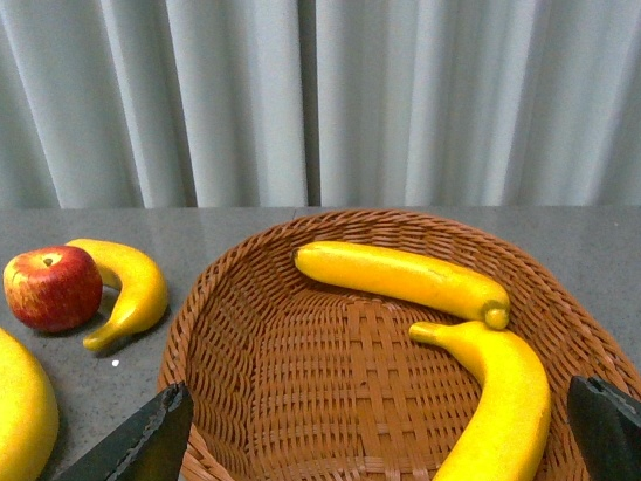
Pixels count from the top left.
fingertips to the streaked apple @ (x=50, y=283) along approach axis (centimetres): 23
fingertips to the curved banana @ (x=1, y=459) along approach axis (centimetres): 8
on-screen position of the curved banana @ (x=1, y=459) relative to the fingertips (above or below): below
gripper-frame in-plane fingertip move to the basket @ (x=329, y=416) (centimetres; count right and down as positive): -1, 15
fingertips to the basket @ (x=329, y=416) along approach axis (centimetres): 14
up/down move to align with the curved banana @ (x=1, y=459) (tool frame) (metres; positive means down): 0.12
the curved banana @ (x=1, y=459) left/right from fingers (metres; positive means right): -0.17
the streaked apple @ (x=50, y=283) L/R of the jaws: left
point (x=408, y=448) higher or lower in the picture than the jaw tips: lower
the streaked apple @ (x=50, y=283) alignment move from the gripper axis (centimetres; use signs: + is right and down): -22, 11
